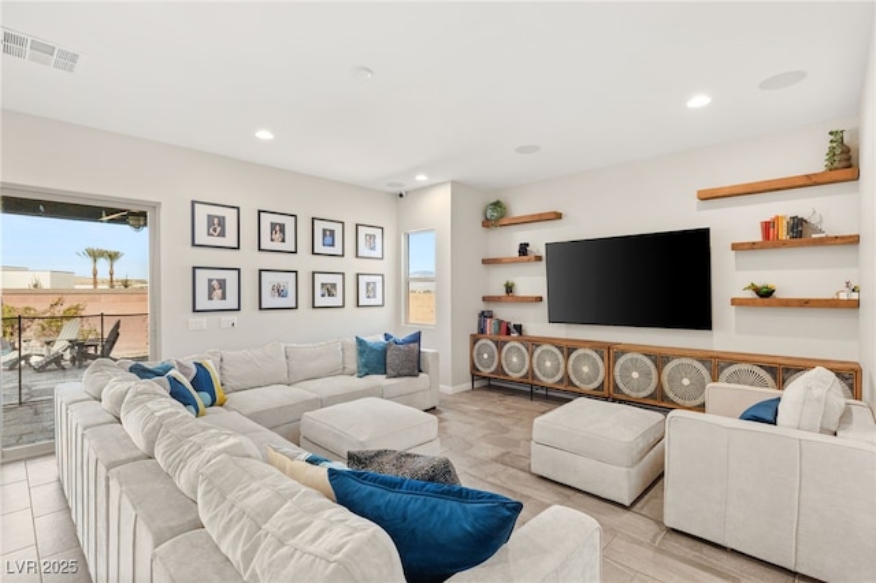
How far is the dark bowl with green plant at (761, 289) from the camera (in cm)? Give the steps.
Edge pixels: (743, 289), (775, 291)
Actual size ~ 28.8 cm
Size in the image = sqrt((775 - 743)**2 + (291 - 289)**2) = 32 px
Focal length ~ 420 px
Distance = focal length * actual size / size in the image = 420 * 28.8 / 32 = 378.0 cm
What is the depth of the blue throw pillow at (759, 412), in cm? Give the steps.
Edge pixels: (739, 416), (777, 415)
Actual size ~ 19.5 cm
Size in the image = sqrt((777 - 739)**2 + (416 - 415)**2) = 38 px
Distance = focal length * actual size / size in the image = 420 * 19.5 / 38 = 215.5 cm
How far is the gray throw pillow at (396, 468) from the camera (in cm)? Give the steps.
Edge pixels: (346, 456), (456, 472)
Actual size ~ 33.6 cm
Size in the image = sqrt((456 - 346)**2 + (472 - 456)**2) = 111 px
Distance = focal length * actual size / size in the image = 420 * 33.6 / 111 = 127.1 cm
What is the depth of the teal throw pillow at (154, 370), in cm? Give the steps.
Edge pixels: (128, 368), (174, 368)
Actual size ~ 31.8 cm
Size in the image = 174 - 128 = 46 px
Distance = focal length * actual size / size in the image = 420 * 31.8 / 46 = 290.3 cm
